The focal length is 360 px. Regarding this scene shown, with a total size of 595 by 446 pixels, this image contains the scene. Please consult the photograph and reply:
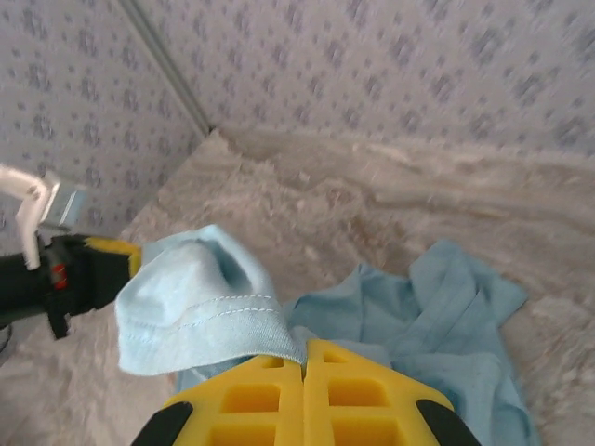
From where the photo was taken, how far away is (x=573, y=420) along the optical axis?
0.34 meters

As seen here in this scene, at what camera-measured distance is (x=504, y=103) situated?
52.3cm

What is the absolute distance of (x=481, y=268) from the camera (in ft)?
1.49

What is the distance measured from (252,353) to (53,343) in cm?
70.4

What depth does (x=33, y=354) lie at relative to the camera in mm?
621

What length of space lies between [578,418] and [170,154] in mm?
883

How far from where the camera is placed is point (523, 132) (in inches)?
21.30

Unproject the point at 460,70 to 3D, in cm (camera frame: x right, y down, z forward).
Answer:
(23.3, -22.1, 51.8)

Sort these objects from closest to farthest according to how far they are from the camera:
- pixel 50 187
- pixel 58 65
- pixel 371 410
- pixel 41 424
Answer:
pixel 371 410, pixel 50 187, pixel 41 424, pixel 58 65

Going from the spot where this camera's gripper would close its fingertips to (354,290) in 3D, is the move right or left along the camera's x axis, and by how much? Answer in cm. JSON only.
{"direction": "right", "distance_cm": 6.8}

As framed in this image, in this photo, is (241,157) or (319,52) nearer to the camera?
(319,52)

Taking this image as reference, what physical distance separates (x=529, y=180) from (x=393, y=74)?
259 millimetres

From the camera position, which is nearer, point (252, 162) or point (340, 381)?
point (340, 381)

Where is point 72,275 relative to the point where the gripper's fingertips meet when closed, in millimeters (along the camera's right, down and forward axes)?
(-188, 8, 204)

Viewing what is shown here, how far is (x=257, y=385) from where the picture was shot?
71mm

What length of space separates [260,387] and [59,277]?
28.7cm

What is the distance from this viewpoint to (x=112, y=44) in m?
0.73

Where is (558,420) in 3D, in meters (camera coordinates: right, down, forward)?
(0.246, 0.187, 0.341)

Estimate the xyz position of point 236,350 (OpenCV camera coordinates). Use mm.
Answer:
(-15, 30, 86)

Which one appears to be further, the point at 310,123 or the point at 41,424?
the point at 310,123

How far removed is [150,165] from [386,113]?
55.7 cm

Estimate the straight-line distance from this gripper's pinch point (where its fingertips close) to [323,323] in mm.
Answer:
358

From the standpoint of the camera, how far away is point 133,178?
832mm

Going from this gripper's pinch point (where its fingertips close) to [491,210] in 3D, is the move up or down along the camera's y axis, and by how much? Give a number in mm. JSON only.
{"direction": "up", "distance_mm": 54}

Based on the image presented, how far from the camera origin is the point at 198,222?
700 millimetres

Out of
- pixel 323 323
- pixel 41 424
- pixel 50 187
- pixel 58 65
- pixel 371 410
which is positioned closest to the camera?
pixel 371 410

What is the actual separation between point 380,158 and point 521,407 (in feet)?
1.42
